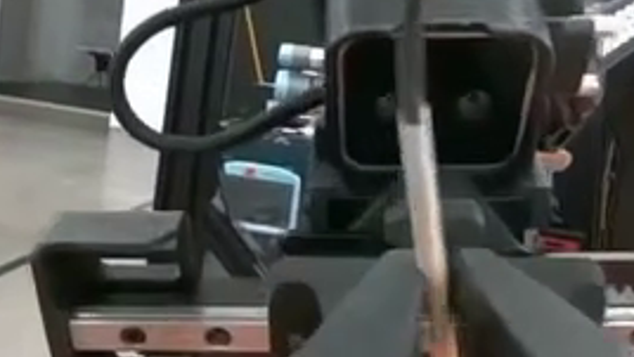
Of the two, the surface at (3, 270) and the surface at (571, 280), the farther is the surface at (3, 270).
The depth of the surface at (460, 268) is 101 mm.
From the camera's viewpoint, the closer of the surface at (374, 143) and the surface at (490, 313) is the surface at (490, 313).
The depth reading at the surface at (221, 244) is 573 mm.
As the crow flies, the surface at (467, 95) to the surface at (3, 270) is 3505 mm.
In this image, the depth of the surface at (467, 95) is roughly 171 mm.
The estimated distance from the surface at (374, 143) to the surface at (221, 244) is 404 mm.
